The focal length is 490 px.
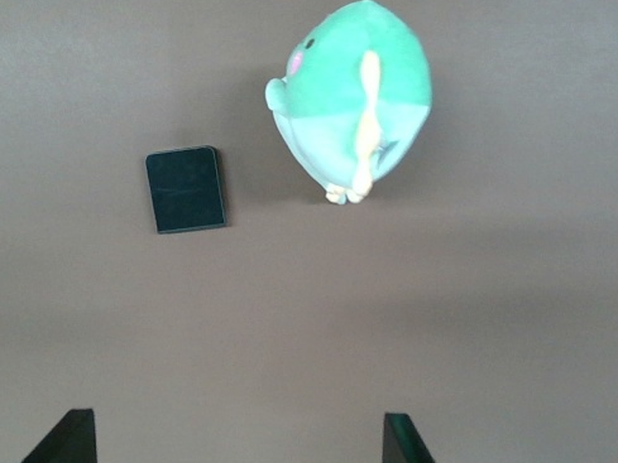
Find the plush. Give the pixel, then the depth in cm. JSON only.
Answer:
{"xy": [355, 100], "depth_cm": 32.0}

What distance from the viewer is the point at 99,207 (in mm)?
507

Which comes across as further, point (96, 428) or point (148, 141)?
point (96, 428)

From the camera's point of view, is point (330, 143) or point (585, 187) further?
point (585, 187)

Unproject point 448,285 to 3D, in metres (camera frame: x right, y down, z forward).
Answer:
(0.151, 0.060, 0.545)

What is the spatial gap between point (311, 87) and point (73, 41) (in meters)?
0.29

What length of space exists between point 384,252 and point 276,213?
0.12m

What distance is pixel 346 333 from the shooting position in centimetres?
55.0

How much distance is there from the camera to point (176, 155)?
0.49 metres

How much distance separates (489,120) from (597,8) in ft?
0.46

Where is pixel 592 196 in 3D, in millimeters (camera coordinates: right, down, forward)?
(296, -37, 533)

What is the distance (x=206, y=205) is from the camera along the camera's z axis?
50.4 centimetres

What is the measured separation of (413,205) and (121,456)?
0.45 meters

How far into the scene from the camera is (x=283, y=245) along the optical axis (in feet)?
1.73

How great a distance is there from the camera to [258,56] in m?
0.49

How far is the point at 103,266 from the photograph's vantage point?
0.52 m

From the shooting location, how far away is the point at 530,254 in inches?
21.34
